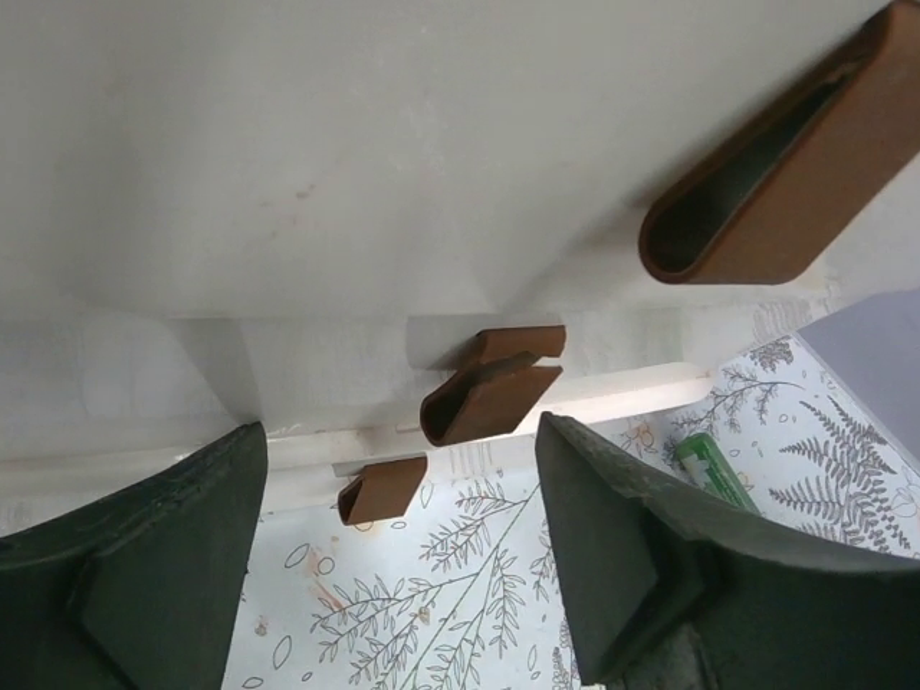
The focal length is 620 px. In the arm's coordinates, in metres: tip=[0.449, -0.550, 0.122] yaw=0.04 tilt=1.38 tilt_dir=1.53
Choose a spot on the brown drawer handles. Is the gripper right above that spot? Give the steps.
Brown drawer handles: pixel (489, 403)
Where the gripper would land: (402, 429)
Offset right in the image: about 0.013 m
Offset up in the image: about 0.001 m
Image right, in the arm's axes = (cos(yaw), sin(yaw)) = (cos(0.04), sin(0.04)) = (0.999, 0.040)
Image up, in the arm's axes = (-sin(yaw), cos(yaw)) = (-0.040, 0.999)
Move = offset right * image right + offset up * image up = 0.013 * (0.999, 0.040) + 0.001 * (-0.040, 0.999) = (0.013, 0.002) m
Target = tip + move = (0.449, -0.550) + (0.013, 0.002) = (0.462, -0.548) m
Length of the move = sqrt(0.013^2 + 0.002^2) = 0.013 m
Lined up (within 0.02 m)? 0.013 < 0.02, so yes
